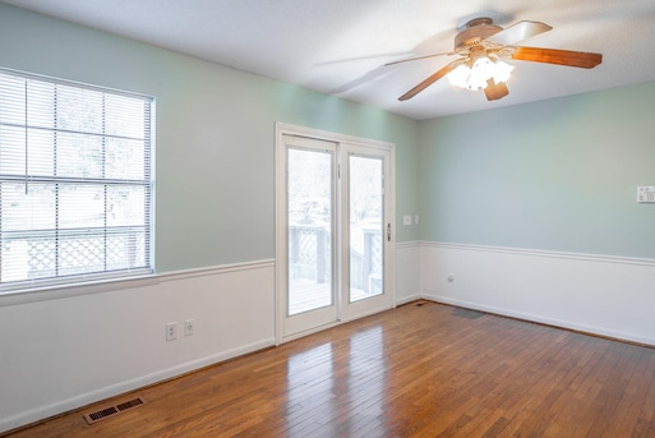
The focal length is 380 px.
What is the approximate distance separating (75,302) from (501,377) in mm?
3208

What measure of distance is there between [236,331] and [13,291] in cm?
170

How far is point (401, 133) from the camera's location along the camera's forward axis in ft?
17.0

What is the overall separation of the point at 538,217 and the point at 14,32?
16.6 feet

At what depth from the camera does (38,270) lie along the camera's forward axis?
96.9 inches

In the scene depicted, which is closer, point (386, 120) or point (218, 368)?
point (218, 368)

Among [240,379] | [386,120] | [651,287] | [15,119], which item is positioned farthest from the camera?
[386,120]

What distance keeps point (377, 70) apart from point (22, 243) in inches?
118

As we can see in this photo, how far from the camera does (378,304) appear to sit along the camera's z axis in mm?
4915

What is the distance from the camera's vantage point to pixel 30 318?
2401 mm

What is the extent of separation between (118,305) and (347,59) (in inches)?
102

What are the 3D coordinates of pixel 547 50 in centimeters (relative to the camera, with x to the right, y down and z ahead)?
(133, -103, 232)

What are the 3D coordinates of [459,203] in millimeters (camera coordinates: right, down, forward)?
(1755, -216, 5182)

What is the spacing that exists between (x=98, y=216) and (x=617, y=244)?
4.79 meters

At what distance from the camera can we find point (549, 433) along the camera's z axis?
2.42 metres

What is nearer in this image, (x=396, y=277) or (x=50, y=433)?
(x=50, y=433)

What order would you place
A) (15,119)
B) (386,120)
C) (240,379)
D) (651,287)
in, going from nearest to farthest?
1. (15,119)
2. (240,379)
3. (651,287)
4. (386,120)

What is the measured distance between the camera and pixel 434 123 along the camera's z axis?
5354 mm

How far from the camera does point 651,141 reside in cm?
380

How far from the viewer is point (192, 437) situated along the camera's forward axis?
232 centimetres

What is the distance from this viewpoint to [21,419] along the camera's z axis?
2384 mm

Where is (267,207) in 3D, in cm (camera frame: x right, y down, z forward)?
(-58, -12, 368)

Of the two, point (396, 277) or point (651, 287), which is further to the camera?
point (396, 277)
